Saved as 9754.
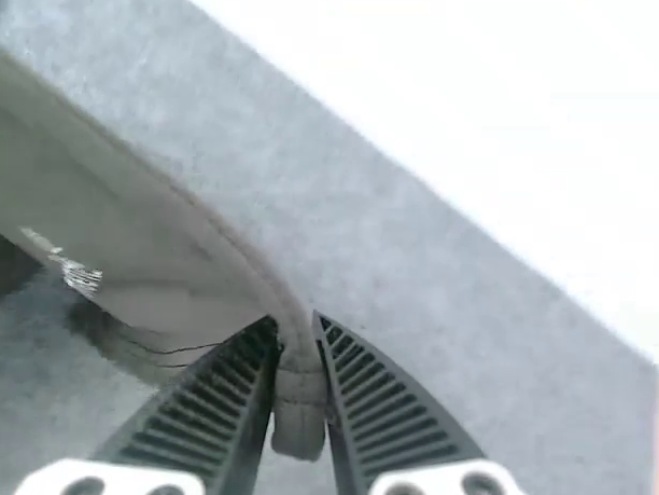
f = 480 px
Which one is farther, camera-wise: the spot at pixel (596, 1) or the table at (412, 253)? the table at (412, 253)
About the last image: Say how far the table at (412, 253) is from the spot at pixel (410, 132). 129 mm
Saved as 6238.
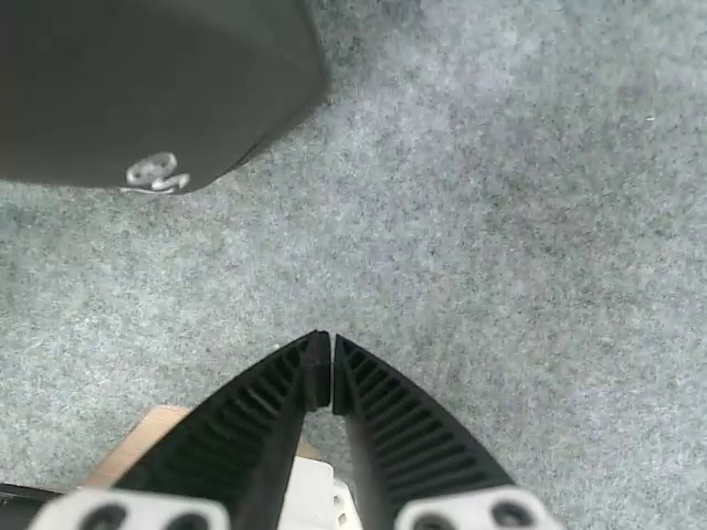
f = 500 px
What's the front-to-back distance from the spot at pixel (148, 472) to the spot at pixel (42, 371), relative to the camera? 160 mm
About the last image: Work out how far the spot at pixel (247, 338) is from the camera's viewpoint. 242 mm
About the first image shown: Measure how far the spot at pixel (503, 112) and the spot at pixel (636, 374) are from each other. 370 mm
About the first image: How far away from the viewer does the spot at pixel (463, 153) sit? 507 mm
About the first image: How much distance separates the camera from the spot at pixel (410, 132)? 513 mm
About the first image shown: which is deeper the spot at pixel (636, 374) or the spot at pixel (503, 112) the spot at pixel (636, 374)
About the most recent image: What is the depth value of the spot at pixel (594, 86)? 227 mm
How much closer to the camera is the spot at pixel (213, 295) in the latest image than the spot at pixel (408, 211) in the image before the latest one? 285 mm
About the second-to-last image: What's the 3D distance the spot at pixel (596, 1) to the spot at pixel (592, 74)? 60 mm
